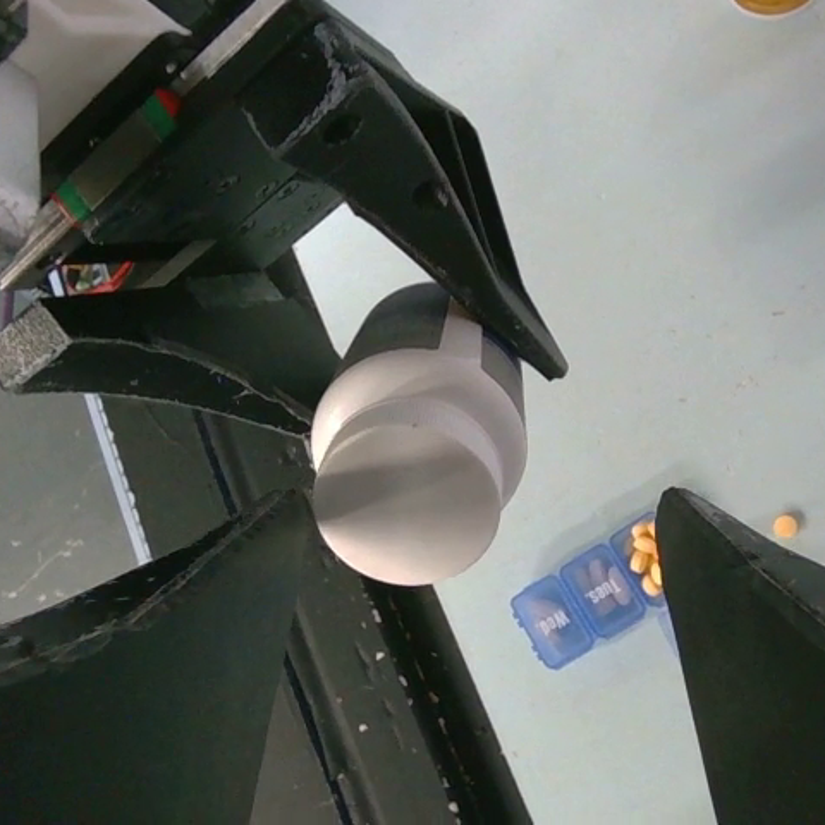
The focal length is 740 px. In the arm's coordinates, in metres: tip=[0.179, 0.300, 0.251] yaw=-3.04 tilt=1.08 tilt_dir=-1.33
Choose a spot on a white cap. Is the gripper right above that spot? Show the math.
White cap: pixel (408, 482)
Going straight down, the gripper lands at: (479, 500)
Gap right in the picture ≈ -0.013 m
Gap up in the picture ≈ 0.003 m
Picture right, in the arm's axes = (cos(yaw), sin(yaw)) = (cos(-3.04), sin(-3.04)) = (-0.995, -0.101)
Picture up, in the arm's axes = (-sin(yaw), cos(yaw)) = (0.101, -0.995)
Move = gap right × picture right + gap up × picture up = -0.013 × (-0.995, -0.101) + 0.003 × (0.101, -0.995) = (0.013, -0.002) m
Goal = tip + move = (0.179, 0.300) + (0.013, -0.002) = (0.192, 0.298) m
Distance to move = √(0.013² + (-0.002)²) = 0.013 m
Lined up (within 0.02 m)? 0.013 < 0.02, so yes
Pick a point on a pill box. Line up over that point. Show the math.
Pill box: pixel (543, 609)
Going straight down, the gripper lands at: (479, 500)
Gap right in the picture ≈ -0.027 m (measured in the arm's xy plane; from this camera angle, the point appears right of the landing spot)
Gap up in the picture ≈ -0.038 m
Picture right, in the arm's axes = (cos(yaw), sin(yaw)) = (cos(-3.04), sin(-3.04)) = (-0.995, -0.101)
Picture up, in the arm's axes = (-sin(yaw), cos(yaw)) = (0.101, -0.995)
Move = gap right × picture right + gap up × picture up = -0.027 × (-0.995, -0.101) + (-0.038) × (0.101, -0.995) = (0.023, 0.041) m
Goal = tip + move = (0.179, 0.300) + (0.023, 0.041) = (0.202, 0.341) m
Distance to move = √(0.023² + 0.041²) = 0.047 m
Lined up before moving (within 0.02 m)? 0.047 ≥ 0.02, so no
